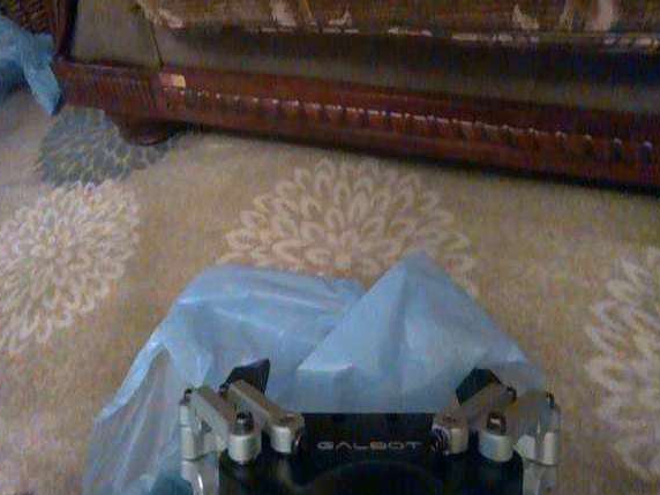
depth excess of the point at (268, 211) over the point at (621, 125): 17.8 centimetres.
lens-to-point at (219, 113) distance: 74.1 centimetres.
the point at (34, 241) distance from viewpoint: 73.7 centimetres.
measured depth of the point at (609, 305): 56.2 centimetres.
